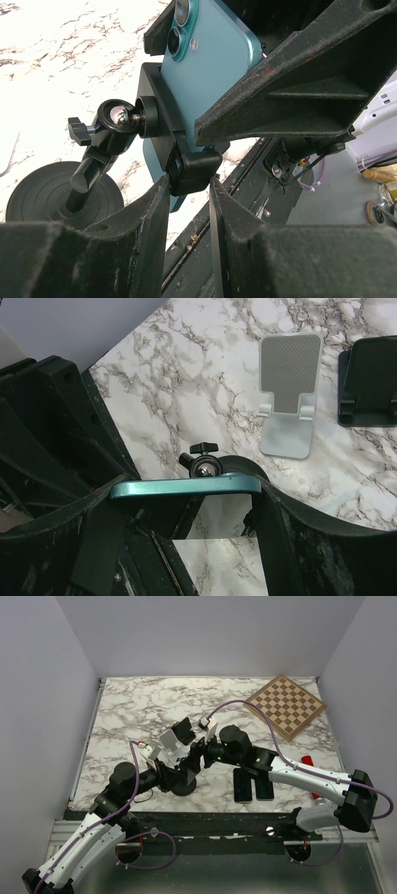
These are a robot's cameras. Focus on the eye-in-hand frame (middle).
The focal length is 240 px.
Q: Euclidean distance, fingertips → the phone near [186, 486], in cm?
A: 3.7 centimeters
